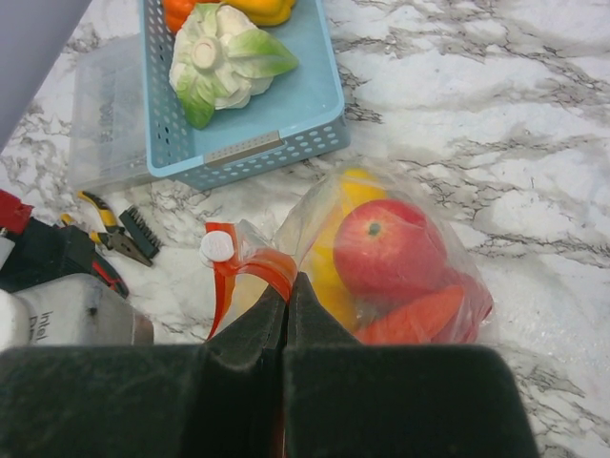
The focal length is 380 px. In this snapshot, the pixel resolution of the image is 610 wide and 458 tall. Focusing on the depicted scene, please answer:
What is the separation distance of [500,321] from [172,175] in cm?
33.6

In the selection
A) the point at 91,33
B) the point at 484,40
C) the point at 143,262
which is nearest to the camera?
the point at 484,40

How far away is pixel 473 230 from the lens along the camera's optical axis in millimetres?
354

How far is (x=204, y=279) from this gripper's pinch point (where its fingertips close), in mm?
299

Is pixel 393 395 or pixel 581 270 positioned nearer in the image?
pixel 393 395

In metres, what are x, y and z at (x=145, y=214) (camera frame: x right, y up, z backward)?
(-0.205, 0.021, -0.472)

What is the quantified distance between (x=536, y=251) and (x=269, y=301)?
1.021ft

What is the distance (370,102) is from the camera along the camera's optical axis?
0.42 meters

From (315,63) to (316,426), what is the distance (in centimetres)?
47.2

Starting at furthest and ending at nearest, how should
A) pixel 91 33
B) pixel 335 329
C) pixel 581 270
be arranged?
pixel 91 33 → pixel 581 270 → pixel 335 329

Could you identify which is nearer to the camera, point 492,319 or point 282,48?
point 492,319

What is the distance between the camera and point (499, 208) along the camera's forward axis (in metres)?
0.35

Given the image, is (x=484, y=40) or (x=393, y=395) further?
(x=484, y=40)

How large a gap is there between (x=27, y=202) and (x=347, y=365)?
0.66 metres

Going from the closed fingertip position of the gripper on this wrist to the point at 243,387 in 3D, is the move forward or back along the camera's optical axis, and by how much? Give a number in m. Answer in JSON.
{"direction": "back", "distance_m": 0.103}

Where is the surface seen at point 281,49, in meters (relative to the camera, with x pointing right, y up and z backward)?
(-0.029, 0.204, -0.418)

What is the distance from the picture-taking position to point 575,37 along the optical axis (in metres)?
0.37

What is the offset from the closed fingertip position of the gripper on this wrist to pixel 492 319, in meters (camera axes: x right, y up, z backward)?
(0.171, -0.059, -0.182)

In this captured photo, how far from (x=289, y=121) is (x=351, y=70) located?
0.09 metres

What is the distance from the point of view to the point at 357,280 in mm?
281

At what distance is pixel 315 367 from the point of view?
0.03 metres

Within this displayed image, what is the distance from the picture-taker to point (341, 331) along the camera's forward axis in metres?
0.09

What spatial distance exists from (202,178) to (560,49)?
0.39 metres

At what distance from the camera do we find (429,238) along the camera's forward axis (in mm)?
264

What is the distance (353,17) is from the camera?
1.482 ft

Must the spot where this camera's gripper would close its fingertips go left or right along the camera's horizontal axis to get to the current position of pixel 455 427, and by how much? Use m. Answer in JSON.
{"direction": "right", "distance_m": 0.018}

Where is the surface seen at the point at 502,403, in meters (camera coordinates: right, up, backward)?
(0.016, -0.014, -0.031)
